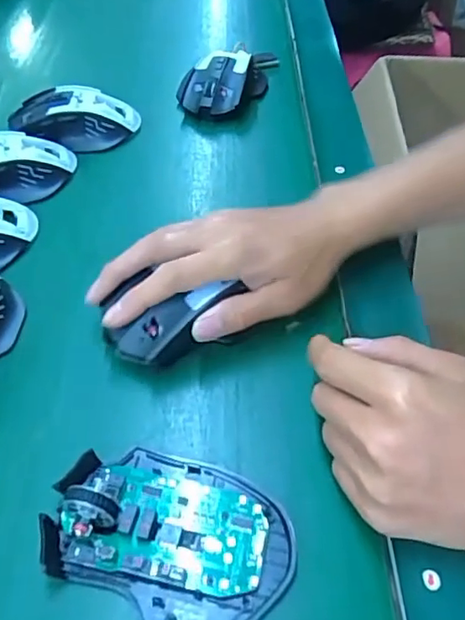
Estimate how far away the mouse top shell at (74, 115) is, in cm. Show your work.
Edges: (25, 100), (130, 138)
Actual size ≈ 10.4 cm
Size in the image = √((130 − 25)² + (138 − 100)²) = 112 px
Focal length ≈ 550 px
Distance from the camera = focal length × actual size ÷ size in the image = 550 × 10.4 ÷ 112 = 51.1 cm
